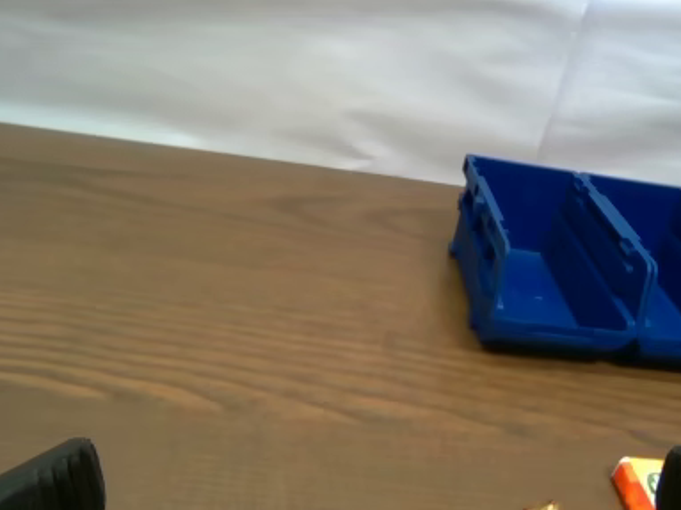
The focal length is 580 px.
Question: Estimate how far from the lens point (384,471) is. Use centimeters. Round it. Answer in a sentence.
Answer: Point (384,471) sits about 29 cm away.

Question: Estimate how far from the lens point (390,148) is. Use centimeters. Round it. Answer in a sentence.
Answer: Point (390,148) sits about 59 cm away.

Question: Estimate how far from the lens point (600,240) is. Use centimeters. Round it. Answer in a sentence.
Answer: Point (600,240) sits about 41 cm away.

Question: Estimate how far from the lens point (255,365) is. Use centimeters. Round it. Answer in a sentence.
Answer: Point (255,365) sits about 35 cm away.

Question: Estimate how far from the lens point (422,105) is. Use centimeters. Round it. Answer in a sentence.
Answer: Point (422,105) sits about 57 cm away.

Question: Estimate how far from the lens point (118,153) is. Use centimeters. Round it. Answer in a sentence.
Answer: Point (118,153) sits about 57 cm away.

Question: What's the range from the camera to point (168,36)? Use centimeters. Round it. Answer in a sentence.
Answer: That's 55 cm.

Question: Now find how far point (384,471) is from point (255,365). Use centimeters. Round it. Tell me briefly.
Answer: approx 10 cm

